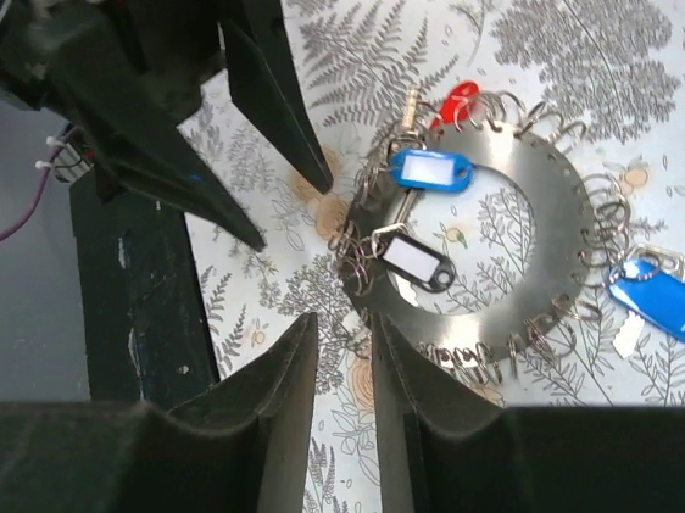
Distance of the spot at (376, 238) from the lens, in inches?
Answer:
11.3 inches
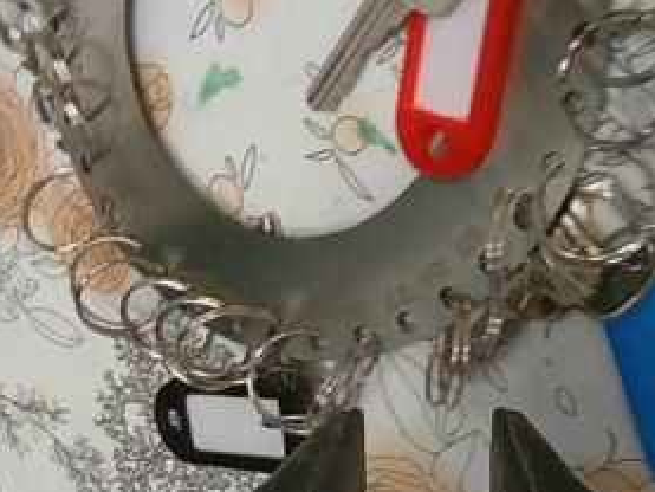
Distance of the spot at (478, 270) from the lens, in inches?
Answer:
7.0 inches
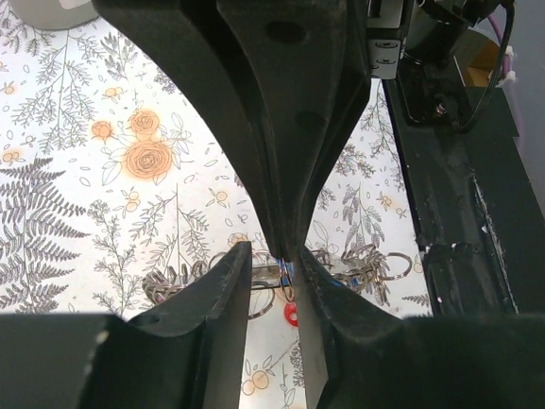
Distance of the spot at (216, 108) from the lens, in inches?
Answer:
4.1 inches
